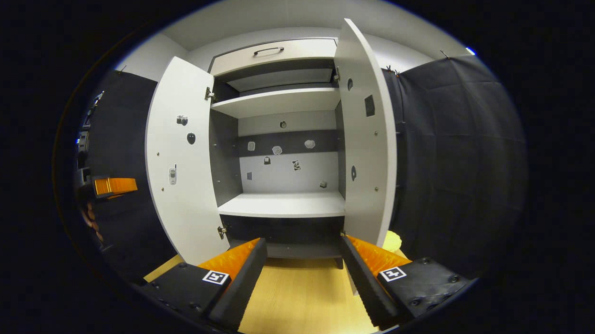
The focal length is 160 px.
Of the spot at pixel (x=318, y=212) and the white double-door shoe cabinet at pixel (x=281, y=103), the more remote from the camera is the white double-door shoe cabinet at pixel (x=281, y=103).
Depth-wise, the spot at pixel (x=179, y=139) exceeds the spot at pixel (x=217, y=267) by 28.7 cm.
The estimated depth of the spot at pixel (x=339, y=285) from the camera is 41.9 cm.
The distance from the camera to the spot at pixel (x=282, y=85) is 73.1 cm.
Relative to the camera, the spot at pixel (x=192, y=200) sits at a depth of 41.6 cm.
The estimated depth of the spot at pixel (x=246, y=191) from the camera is 82.5 cm.
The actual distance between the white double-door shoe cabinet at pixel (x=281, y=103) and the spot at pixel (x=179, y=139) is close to 43.8 cm.
